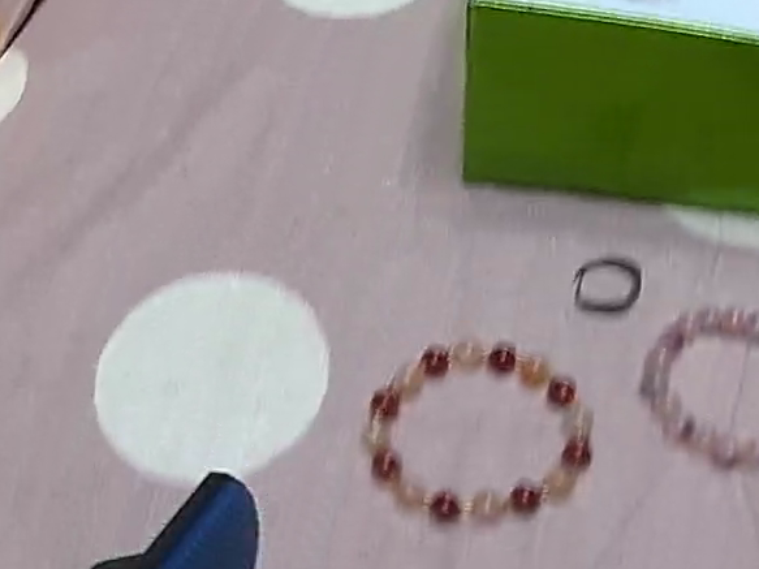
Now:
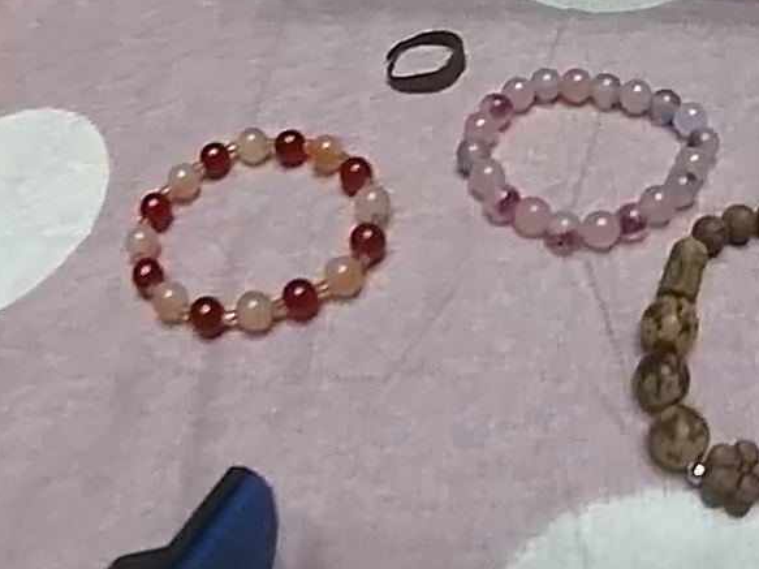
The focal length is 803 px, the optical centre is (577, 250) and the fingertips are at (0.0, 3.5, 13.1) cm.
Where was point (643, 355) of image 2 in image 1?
out of view
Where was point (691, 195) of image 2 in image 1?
out of view
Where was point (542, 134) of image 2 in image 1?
[704, 364]
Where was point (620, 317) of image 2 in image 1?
out of view
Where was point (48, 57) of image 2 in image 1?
[244, 224]
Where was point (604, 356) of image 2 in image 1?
[755, 555]
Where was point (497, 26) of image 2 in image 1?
[662, 254]
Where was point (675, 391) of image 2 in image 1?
out of view
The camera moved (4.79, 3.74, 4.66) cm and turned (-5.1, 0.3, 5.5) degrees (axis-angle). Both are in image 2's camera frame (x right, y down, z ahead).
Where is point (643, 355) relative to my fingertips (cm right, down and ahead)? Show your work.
In image 1: out of view, so can't triangulate
Estimated depth ≈ 16.1 cm
Right of the camera = (x - centre x) * depth / focal length = (643 - 577) * 16.1 / 803 = 1.3 cm
Down from the camera = (y - centre y) * depth / focal length = (355 - 250) * 16.1 / 803 = 2.1 cm
From the fingertips = (right, down, depth) - fingertips = (1.3, 2.1, 16.1) - (0.0, 3.5, 13.1) = (1.3, -1.4, 3.0) cm
Between the fingers? no
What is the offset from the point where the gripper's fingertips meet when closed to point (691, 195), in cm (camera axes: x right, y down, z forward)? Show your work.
In image 1: out of view, so can't triangulate
Estimated depth ≈ 18.2 cm
Right of the camera = (x - centre x) * depth / focal length = (691 - 577) * 18.2 / 803 = 2.6 cm
Down from the camera = (y - centre y) * depth / focal length = (195 - 250) * 18.2 / 803 = -1.2 cm
From the fingertips = (right, down, depth) - fingertips = (2.6, -1.2, 18.2) - (0.0, 3.5, 13.1) = (2.6, -4.7, 5.1) cm
Between the fingers? no
